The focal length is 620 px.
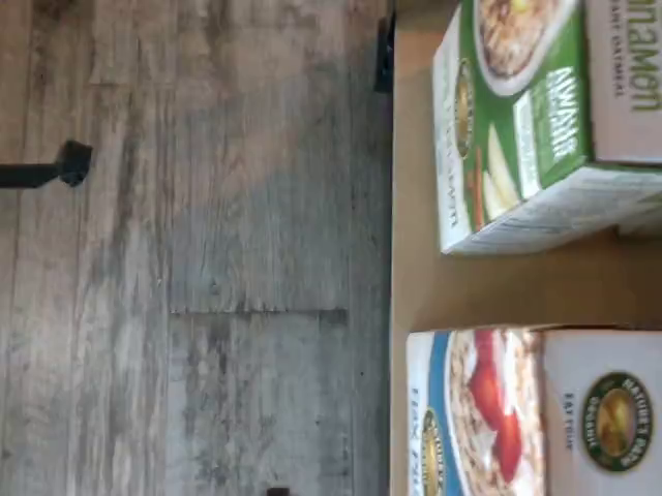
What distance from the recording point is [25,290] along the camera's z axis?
1.523 ft

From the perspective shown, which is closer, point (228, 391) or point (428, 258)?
point (428, 258)

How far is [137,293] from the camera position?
0.463 metres

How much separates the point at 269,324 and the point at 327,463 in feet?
0.352

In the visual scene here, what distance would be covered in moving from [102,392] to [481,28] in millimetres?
353

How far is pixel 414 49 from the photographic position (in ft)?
1.331

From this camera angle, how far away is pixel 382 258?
1.536ft

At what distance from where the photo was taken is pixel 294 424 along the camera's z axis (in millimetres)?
451

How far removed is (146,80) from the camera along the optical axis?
0.488m

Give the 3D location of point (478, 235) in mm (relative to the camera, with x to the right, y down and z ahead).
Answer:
(69, -12, 309)

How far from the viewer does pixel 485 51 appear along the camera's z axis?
27.5 cm

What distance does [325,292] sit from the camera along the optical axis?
18.27 inches

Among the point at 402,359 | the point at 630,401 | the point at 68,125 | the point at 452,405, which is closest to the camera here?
the point at 630,401

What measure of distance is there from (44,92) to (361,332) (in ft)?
1.007

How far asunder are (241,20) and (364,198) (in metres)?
0.173

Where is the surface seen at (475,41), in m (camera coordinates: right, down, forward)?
(0.063, -0.101, 0.292)

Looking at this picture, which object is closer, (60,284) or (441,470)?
(441,470)

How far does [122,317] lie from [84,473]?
4.41 inches

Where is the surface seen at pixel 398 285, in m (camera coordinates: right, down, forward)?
(0.037, 0.016, 0.387)

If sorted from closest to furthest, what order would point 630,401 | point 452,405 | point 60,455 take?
1. point 630,401
2. point 452,405
3. point 60,455

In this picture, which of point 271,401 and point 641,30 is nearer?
point 641,30

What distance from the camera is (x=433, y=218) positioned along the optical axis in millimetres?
391

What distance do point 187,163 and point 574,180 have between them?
338 millimetres
